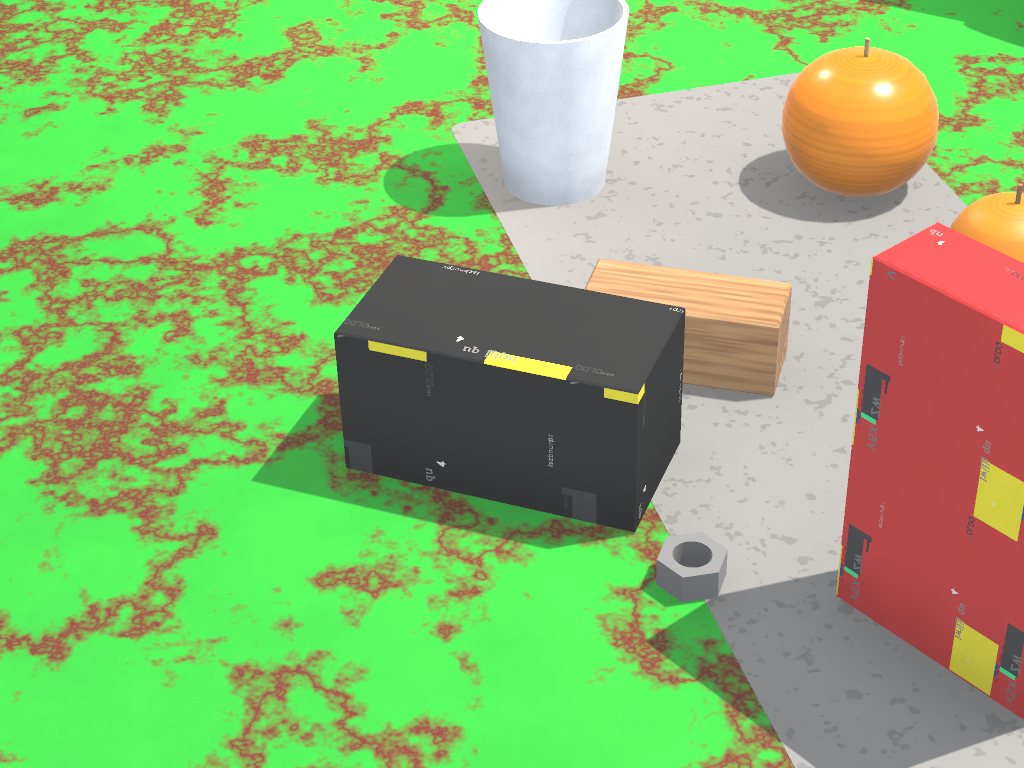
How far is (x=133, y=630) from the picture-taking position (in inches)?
29.39

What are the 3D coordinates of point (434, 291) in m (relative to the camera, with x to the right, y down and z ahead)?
(-0.034, -0.040, 0.810)

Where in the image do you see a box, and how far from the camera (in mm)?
(512, 390), 768 mm

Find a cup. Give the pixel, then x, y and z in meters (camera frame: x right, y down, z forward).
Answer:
(553, 92), at (0.021, -0.150, 0.965)

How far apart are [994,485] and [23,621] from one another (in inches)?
15.06

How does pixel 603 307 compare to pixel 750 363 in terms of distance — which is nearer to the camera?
pixel 603 307

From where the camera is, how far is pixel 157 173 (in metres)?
1.052

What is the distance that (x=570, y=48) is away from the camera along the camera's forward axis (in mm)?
948

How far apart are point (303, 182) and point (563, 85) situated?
0.168 meters

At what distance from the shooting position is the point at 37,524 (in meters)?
0.802

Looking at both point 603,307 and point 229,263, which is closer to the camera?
point 603,307

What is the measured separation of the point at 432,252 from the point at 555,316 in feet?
0.651

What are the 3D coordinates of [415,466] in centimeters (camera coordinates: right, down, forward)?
(-4.2, 3.6, 81.2)

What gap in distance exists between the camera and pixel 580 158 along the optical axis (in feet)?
3.268

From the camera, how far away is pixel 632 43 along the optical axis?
117.7 cm

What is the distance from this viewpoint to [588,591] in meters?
0.760

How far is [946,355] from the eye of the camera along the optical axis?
0.651 metres

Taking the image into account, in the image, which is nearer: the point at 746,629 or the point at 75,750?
the point at 75,750

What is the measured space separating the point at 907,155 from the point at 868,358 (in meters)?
0.321
